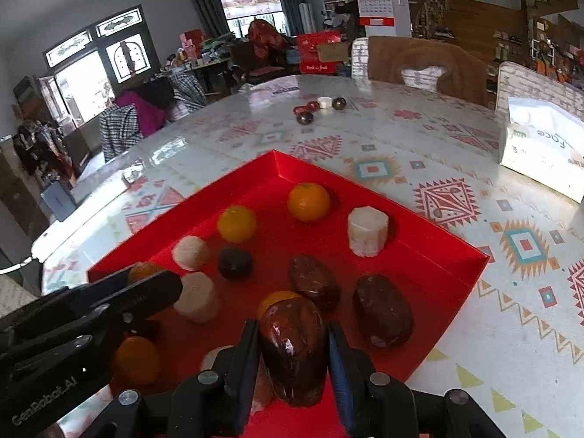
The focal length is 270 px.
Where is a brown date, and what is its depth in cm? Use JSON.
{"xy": [294, 349], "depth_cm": 9.4}
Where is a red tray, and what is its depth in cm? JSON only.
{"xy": [446, 271], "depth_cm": 17.2}
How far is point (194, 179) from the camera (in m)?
0.339
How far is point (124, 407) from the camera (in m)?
0.057
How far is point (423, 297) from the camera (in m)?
0.166
